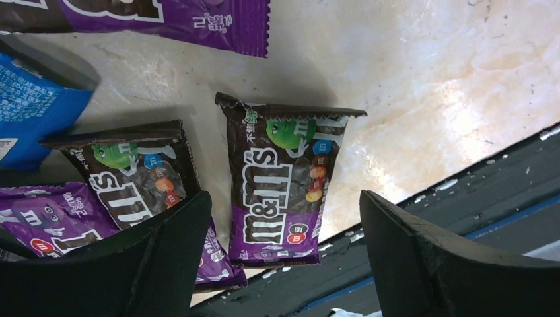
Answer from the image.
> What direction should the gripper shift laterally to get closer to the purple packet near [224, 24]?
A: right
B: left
B
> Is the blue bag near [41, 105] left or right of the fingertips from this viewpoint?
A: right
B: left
B
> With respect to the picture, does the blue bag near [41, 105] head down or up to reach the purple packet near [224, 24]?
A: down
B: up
B
